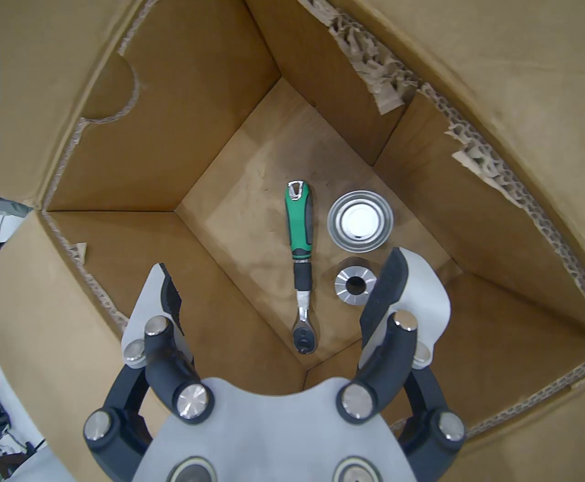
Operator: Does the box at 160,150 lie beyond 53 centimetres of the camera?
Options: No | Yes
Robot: No
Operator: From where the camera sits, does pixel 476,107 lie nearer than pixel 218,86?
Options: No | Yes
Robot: Yes
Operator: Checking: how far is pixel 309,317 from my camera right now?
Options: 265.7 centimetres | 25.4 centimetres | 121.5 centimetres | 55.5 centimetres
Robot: 25.4 centimetres
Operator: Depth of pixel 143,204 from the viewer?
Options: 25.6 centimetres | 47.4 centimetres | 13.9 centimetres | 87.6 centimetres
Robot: 25.6 centimetres
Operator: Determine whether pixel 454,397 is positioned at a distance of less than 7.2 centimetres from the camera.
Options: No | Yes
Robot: No
